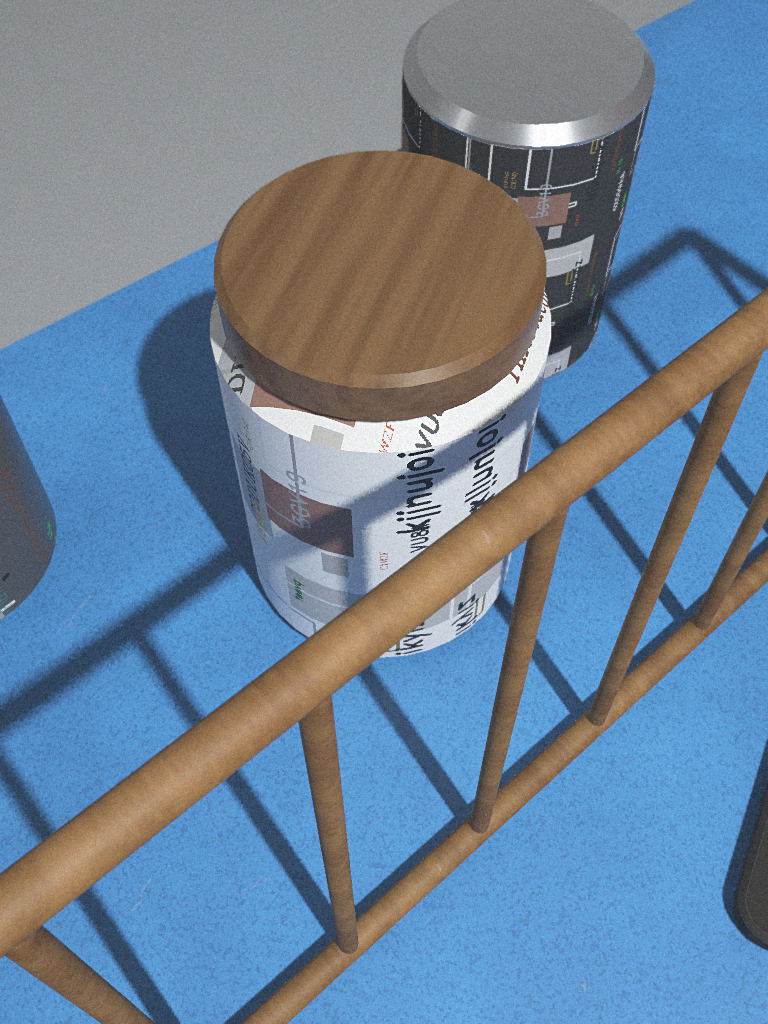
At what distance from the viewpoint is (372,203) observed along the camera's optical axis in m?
0.253

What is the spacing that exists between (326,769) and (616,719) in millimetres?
168

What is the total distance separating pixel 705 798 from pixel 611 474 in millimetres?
113

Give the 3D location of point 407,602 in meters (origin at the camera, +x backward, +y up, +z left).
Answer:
(-0.143, -0.012, -0.003)

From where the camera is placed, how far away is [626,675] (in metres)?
0.319

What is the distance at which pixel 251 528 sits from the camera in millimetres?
308

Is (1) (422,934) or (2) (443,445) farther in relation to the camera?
(1) (422,934)

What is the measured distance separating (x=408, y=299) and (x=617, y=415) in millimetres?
87

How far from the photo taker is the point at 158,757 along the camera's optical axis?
0.132 m

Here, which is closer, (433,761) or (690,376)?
(690,376)

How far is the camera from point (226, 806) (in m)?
0.305

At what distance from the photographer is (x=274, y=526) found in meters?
0.284

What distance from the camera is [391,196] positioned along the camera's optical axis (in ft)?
0.833

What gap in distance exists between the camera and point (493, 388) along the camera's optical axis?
242 mm

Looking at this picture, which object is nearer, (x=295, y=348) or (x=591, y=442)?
(x=591, y=442)

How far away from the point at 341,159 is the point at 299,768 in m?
0.167

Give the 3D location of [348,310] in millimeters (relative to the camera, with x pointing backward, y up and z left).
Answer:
(-234, 44, 8)
